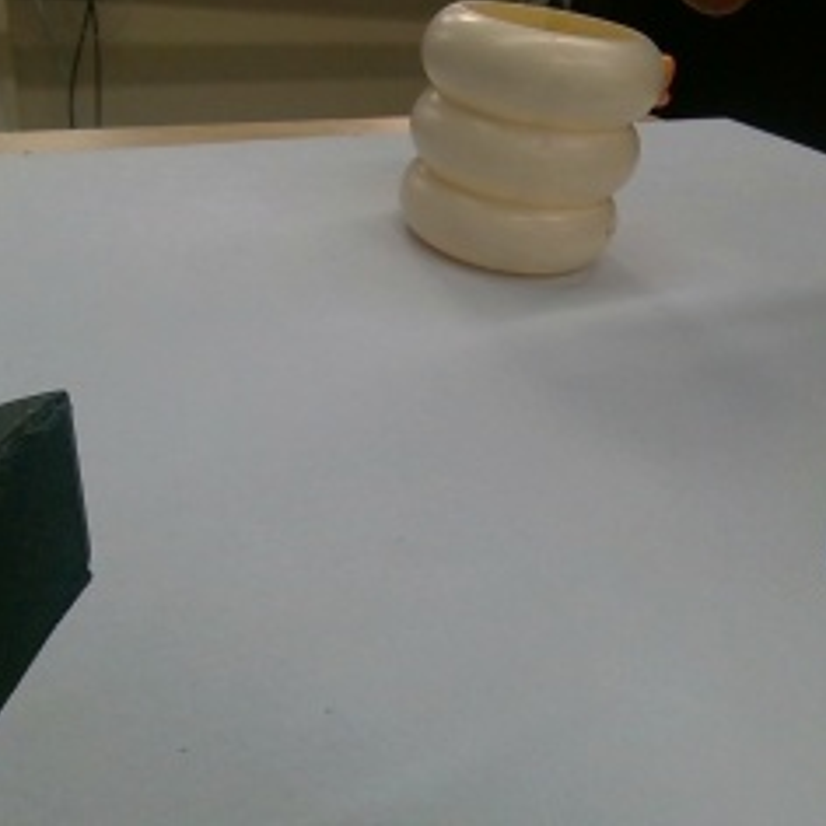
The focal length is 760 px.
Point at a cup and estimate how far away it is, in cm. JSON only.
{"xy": [537, 134], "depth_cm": 30.8}
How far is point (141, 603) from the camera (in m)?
0.174
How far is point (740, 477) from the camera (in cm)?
24.7
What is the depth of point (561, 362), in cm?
29.1
